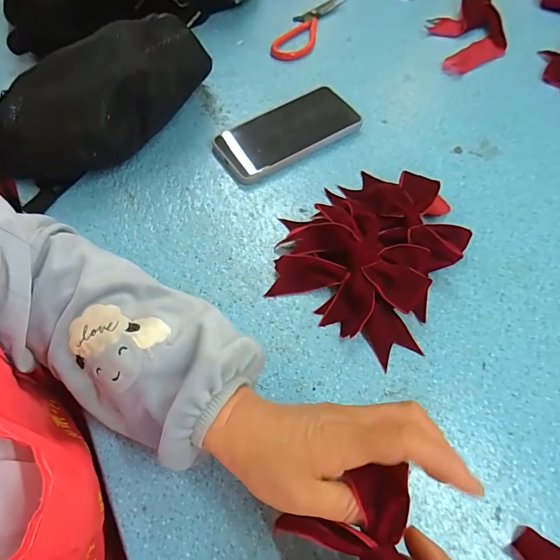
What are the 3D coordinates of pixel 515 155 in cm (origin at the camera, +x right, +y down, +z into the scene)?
(26.3, -13.7, 48.7)

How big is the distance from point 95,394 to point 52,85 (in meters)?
0.307

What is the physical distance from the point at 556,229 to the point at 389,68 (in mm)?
292

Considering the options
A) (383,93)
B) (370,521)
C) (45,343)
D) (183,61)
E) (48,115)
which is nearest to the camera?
(370,521)

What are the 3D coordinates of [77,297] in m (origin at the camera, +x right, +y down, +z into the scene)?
(-0.145, 0.013, 0.269)

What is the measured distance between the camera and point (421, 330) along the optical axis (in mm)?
364

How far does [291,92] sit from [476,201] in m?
0.252

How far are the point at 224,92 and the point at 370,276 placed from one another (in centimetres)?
31.8

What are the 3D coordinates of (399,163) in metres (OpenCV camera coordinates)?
(0.130, -0.125, 0.466)

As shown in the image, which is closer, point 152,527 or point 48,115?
point 152,527

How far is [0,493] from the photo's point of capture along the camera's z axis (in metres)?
0.193

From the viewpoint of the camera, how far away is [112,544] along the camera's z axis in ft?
0.974

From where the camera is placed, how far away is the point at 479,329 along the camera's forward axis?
0.368m

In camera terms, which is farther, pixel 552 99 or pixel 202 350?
pixel 552 99

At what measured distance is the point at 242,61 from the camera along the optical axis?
1.830 ft

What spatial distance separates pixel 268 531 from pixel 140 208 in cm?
33.0

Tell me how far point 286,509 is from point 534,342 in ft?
0.908

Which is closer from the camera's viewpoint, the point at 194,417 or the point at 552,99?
the point at 194,417

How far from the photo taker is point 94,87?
0.391m

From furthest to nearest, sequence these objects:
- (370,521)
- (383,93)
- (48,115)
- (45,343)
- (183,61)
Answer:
1. (383,93)
2. (183,61)
3. (48,115)
4. (45,343)
5. (370,521)

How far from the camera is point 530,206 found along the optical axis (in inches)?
17.49

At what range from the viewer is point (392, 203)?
1.331ft

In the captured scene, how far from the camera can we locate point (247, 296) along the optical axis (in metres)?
0.372
